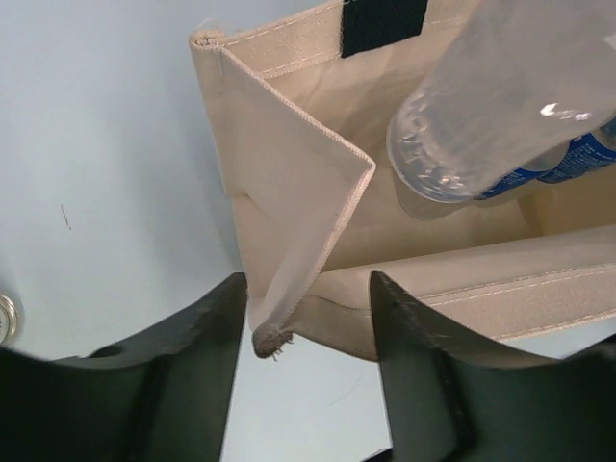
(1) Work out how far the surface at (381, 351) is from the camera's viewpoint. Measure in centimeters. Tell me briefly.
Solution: The surface at (381, 351) sits 13.0 cm from the camera.
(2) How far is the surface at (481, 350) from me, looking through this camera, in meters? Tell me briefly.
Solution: The range from the camera to the surface at (481, 350) is 0.071 m.
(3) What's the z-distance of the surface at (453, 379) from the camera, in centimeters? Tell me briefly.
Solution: Looking through the camera, the surface at (453, 379) is about 6.5 cm away.
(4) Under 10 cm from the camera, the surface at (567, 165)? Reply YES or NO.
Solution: NO
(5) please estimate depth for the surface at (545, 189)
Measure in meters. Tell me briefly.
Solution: The surface at (545, 189) lies at roughly 0.391 m from the camera.
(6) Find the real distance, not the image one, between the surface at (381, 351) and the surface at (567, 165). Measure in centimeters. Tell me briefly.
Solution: The Euclidean distance from the surface at (381, 351) to the surface at (567, 165) measures 26.0 cm.
